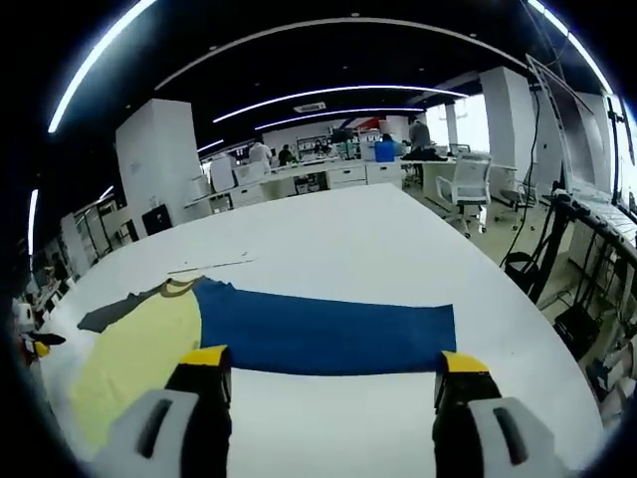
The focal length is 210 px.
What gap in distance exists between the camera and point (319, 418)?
5.74 inches

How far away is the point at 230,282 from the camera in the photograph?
366mm

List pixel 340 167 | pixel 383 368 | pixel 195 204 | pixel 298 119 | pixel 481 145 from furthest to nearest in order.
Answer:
1. pixel 298 119
2. pixel 481 145
3. pixel 195 204
4. pixel 340 167
5. pixel 383 368

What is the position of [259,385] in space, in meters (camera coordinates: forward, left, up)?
(0.182, 0.075, -0.139)

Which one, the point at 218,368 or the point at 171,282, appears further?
the point at 171,282

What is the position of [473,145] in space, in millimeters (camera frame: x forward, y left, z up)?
(3388, -3145, 2385)

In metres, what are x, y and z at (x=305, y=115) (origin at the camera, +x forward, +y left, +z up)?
(5.113, 0.736, 4.042)

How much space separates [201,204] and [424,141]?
4.157 meters

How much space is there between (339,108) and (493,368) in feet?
21.566

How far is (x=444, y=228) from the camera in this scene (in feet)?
1.490

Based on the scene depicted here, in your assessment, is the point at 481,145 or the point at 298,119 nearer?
the point at 481,145

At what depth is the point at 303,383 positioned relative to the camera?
183 millimetres

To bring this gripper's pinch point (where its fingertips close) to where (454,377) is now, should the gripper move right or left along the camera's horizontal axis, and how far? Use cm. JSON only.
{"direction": "right", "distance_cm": 4.4}

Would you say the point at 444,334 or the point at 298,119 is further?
the point at 298,119

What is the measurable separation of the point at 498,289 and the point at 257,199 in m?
2.330

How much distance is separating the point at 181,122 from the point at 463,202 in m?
3.911

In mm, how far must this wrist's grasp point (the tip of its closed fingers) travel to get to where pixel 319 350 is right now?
107

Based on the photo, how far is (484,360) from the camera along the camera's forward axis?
156mm

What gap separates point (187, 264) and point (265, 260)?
270 mm

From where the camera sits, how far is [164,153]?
1.909 meters

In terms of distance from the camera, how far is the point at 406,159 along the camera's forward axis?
2161 millimetres

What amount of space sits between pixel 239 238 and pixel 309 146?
5.774 meters

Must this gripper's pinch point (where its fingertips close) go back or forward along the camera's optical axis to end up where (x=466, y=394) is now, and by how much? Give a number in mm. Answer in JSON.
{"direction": "back", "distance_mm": 71}

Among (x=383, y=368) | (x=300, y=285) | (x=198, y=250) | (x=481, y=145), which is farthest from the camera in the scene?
(x=481, y=145)

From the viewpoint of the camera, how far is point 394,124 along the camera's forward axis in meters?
5.268

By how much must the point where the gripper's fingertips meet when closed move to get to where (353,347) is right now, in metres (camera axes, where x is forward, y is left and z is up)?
(0.089, -0.015, -0.048)

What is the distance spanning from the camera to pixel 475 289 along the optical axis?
0.255 metres
